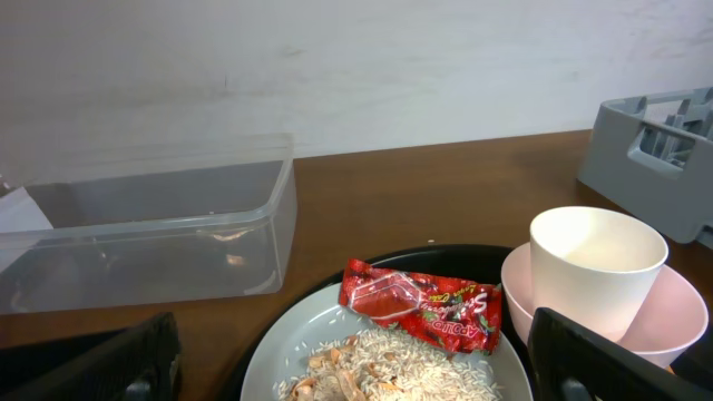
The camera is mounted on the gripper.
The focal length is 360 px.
Relative to the gripper, how far over to the left or right is the pink bowl at pixel (670, 323)? Answer in cm.
21.4 centimetres to the right
How far ahead of the fingertips, along the approach axis, is the pink bowl at pixel (670, 323)? Answer in cm.
11.2 centimetres
